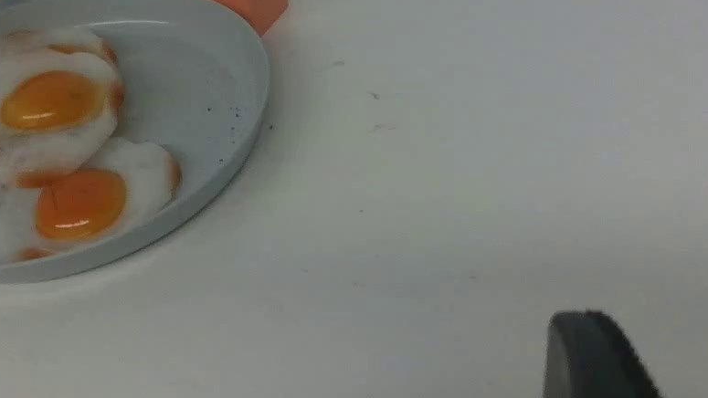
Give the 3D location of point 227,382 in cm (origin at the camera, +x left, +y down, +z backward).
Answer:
(4.2, 6.1, -27.9)

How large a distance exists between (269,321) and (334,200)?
6.1 centimetres

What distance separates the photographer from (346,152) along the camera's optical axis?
1.145ft

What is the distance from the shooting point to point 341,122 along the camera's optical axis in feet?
1.193

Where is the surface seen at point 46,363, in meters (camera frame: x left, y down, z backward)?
(0.108, 0.058, -0.292)

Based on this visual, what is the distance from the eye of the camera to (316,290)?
0.987ft

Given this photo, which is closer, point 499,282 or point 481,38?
point 499,282

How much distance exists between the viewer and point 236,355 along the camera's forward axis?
286mm

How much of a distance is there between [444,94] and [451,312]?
0.388 ft

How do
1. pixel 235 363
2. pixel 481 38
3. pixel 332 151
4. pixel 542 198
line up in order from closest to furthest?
1. pixel 235 363
2. pixel 542 198
3. pixel 332 151
4. pixel 481 38

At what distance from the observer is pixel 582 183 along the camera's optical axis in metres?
0.322

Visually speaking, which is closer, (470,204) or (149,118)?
(470,204)

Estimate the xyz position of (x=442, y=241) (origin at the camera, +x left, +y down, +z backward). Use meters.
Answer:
(-0.033, 0.016, -0.310)

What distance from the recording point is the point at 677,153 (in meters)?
0.327

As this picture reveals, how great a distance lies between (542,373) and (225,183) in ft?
0.474

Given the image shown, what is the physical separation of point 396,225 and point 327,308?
0.044 meters

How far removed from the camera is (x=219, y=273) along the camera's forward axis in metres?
0.312

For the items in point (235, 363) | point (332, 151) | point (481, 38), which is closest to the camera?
point (235, 363)

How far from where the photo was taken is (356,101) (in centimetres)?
37.2

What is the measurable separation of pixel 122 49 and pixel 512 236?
227mm

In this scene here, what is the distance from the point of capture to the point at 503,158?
1.104 feet

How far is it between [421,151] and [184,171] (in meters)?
0.101

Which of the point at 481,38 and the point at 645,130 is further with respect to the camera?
the point at 481,38
